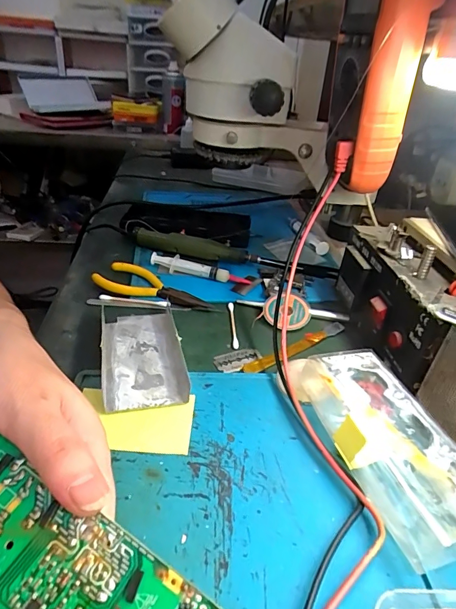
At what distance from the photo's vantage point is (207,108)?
41.6 cm

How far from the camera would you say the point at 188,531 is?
0.720 ft

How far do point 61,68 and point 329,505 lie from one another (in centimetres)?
137.2

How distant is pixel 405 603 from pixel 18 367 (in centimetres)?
22.2

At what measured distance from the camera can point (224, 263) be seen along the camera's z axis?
0.49 metres

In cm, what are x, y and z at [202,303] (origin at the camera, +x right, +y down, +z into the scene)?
(-2.6, -0.1, 40.9)

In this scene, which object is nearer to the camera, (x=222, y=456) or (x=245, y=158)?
(x=222, y=456)

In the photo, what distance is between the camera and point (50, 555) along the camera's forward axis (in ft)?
0.53

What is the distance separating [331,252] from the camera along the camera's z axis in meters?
0.53

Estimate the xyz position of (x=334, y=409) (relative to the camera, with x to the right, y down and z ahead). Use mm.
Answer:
(77, 76, 290)

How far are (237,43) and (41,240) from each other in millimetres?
835

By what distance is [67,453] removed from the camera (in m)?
0.17

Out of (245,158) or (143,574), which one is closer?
(143,574)

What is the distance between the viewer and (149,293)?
413 millimetres

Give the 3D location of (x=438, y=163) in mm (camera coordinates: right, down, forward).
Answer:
(336, -225, 643)

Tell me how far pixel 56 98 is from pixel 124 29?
277mm

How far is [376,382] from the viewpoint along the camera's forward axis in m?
0.28

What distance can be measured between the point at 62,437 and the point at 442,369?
235mm

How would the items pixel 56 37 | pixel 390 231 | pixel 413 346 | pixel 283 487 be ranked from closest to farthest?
pixel 283 487 → pixel 413 346 → pixel 390 231 → pixel 56 37

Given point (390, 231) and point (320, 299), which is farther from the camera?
point (320, 299)

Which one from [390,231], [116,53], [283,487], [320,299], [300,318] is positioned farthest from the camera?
[116,53]

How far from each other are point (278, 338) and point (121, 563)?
0.783 feet

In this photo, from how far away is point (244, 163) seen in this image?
0.48 meters
